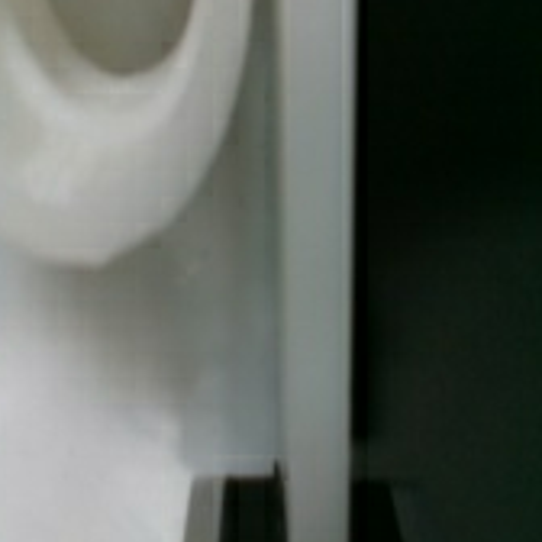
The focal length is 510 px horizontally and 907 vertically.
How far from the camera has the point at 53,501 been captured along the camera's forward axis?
0.085 meters

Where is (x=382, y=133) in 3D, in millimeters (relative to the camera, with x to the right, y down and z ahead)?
(18, -12, 81)

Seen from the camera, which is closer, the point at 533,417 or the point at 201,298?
the point at 201,298

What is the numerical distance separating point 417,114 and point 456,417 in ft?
0.112

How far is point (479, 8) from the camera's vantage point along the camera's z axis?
3.06 inches

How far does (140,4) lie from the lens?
0.074m

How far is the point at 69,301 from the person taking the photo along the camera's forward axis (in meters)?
0.080

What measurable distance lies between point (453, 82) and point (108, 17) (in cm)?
5.3

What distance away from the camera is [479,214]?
0.282 ft

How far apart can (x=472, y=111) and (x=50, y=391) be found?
73 mm

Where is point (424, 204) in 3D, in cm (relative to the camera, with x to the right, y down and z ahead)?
(2.6, -0.6, 8.5)

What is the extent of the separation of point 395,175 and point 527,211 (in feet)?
0.076

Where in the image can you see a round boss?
(98,82)

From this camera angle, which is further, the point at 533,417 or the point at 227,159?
the point at 533,417

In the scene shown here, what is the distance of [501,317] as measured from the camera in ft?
0.299

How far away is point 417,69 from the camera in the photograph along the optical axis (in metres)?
0.079

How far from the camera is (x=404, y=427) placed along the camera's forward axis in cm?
8.7
